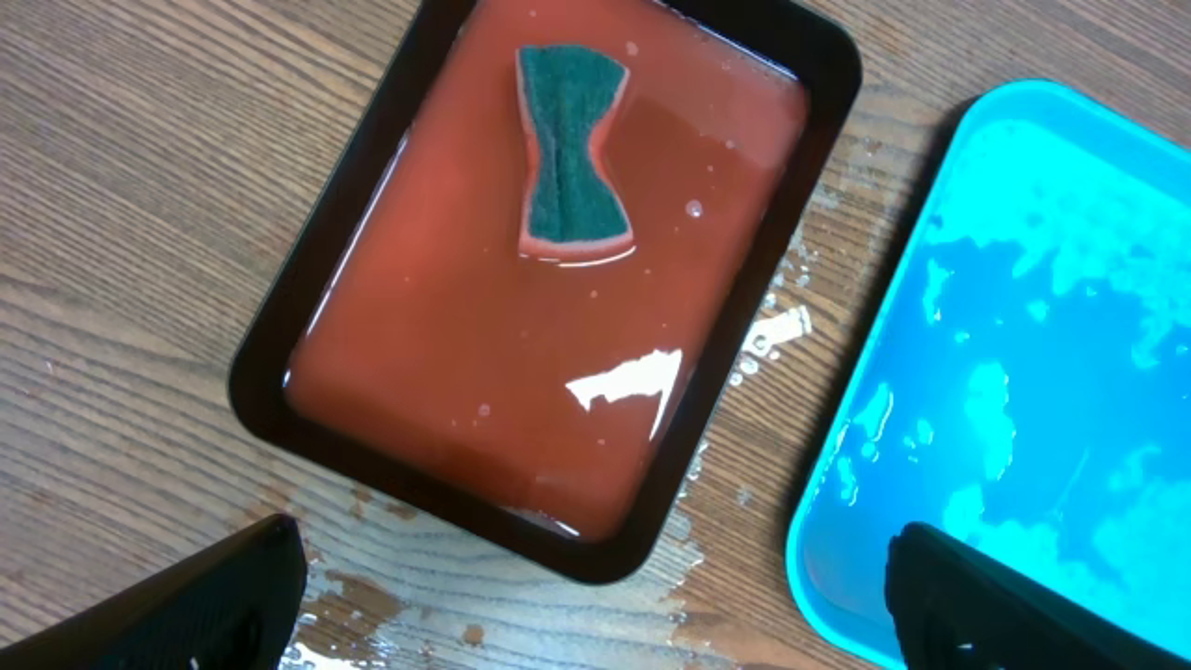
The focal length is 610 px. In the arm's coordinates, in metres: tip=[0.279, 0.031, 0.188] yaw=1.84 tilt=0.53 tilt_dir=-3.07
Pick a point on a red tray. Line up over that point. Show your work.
Red tray: pixel (430, 354)
Going straight down, the gripper lands at: (548, 434)
Gap right in the image ≈ -0.055 m
Gap up in the image ≈ 0.036 m
Image right, in the arm's axes = (cos(yaw), sin(yaw)) = (cos(1.84), sin(1.84)) = (-0.266, 0.964)
Image up, in the arm's axes = (-sin(yaw), cos(yaw)) = (-0.964, -0.266)
Move = gap right × image right + gap up × image up = -0.055 × (-0.266, 0.964) + 0.036 × (-0.964, -0.266) = (-0.020, -0.063) m
Target = tip + move = (0.279, 0.031) + (-0.020, -0.063) = (0.259, -0.032) m
Distance to move = √((-0.020)² + (-0.063)²) = 0.066 m
Lined up before moving (within 0.02 m)? 0.066 ≥ 0.02, so no
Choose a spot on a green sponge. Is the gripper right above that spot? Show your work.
Green sponge: pixel (572, 153)
Going straight down, the gripper lands at: (548, 434)
Gap right in the image ≈ 0.007 m
Gap up in the image ≈ 0.125 m
Image right, in the arm's axes = (cos(yaw), sin(yaw)) = (cos(1.84), sin(1.84)) = (-0.266, 0.964)
Image up, in the arm's axes = (-sin(yaw), cos(yaw)) = (-0.964, -0.266)
Move = gap right × image right + gap up × image up = 0.007 × (-0.266, 0.964) + 0.125 × (-0.964, -0.266) = (-0.122, -0.027) m
Target = tip + move = (0.279, 0.031) + (-0.122, -0.027) = (0.157, 0.004) m
Distance to move = √((-0.122)² + (-0.027)²) = 0.125 m
Lined up (within 0.02 m)? 0.125 ≥ 0.02, so no
